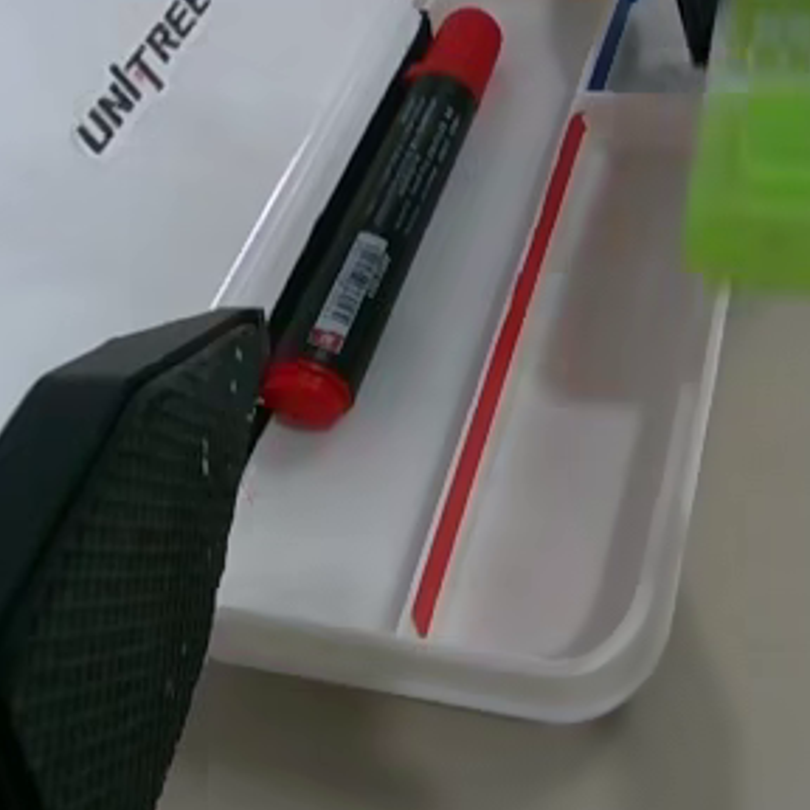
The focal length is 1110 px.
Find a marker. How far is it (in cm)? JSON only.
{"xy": [316, 372], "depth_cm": 20.8}
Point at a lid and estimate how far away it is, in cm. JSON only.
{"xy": [71, 125], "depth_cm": 21.1}
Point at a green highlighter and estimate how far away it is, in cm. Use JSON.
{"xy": [777, 195], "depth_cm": 16.7}
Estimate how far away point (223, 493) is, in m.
0.092
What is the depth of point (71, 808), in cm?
6.4
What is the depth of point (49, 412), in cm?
7.4
